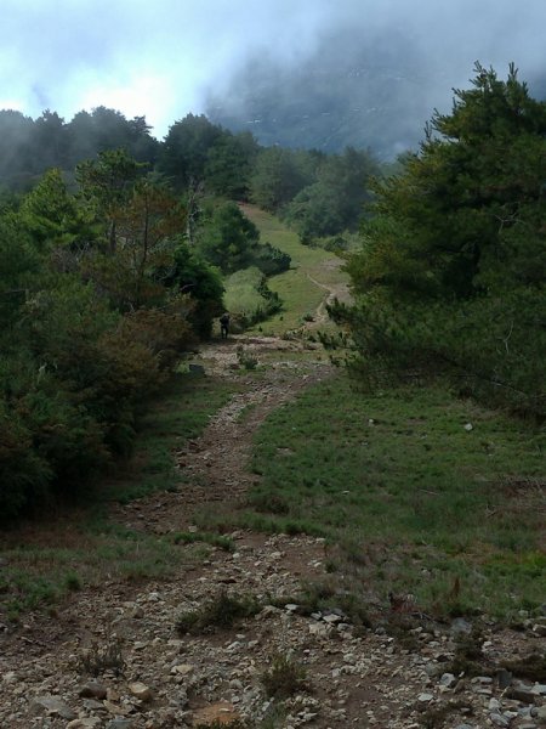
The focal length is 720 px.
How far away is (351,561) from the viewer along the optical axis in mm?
9273

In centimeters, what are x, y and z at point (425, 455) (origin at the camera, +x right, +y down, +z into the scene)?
(345, 205, 1634)

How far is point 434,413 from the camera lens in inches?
784

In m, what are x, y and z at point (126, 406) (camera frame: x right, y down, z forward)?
(-3.26, 0.93, 16.12)

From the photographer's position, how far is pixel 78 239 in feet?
112

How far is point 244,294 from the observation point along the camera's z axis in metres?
44.0

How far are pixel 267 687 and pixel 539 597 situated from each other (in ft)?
12.2

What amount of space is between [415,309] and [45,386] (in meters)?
6.97

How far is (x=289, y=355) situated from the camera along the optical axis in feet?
100

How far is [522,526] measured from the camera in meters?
11.5

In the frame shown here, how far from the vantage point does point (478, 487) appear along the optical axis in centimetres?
1373

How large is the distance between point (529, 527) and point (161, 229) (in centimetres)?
1711

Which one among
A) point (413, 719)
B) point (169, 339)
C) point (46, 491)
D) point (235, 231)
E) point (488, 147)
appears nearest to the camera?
point (413, 719)

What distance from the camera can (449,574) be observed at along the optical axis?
891 centimetres

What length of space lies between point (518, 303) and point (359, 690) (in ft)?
21.1

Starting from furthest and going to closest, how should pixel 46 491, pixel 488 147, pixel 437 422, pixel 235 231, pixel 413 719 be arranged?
pixel 235 231, pixel 437 422, pixel 488 147, pixel 46 491, pixel 413 719

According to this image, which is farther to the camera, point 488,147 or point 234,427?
point 234,427

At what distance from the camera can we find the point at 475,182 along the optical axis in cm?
1636

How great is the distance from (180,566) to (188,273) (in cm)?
2565

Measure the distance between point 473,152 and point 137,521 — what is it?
11.5 meters

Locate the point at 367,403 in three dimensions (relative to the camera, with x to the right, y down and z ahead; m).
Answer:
(2.80, 1.18, 21.53)

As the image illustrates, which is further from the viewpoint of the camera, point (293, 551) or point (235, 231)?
point (235, 231)

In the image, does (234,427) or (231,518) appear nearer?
(231,518)
